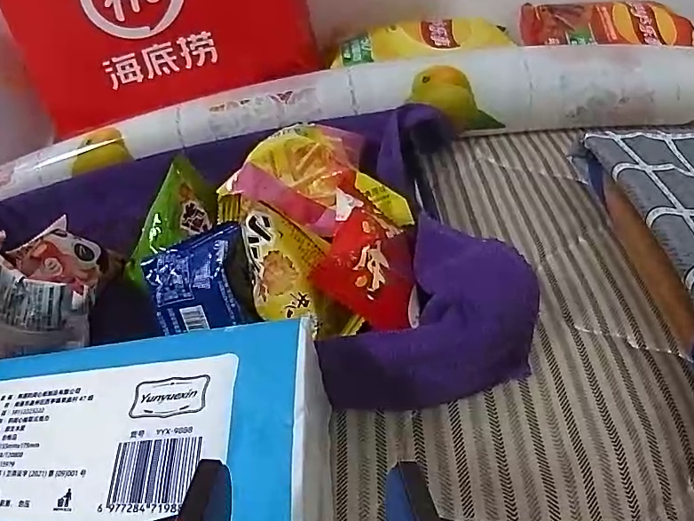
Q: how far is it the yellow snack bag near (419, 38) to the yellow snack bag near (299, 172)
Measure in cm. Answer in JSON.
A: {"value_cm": 21.1}
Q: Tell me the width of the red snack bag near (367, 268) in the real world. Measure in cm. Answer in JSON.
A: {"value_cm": 4.3}
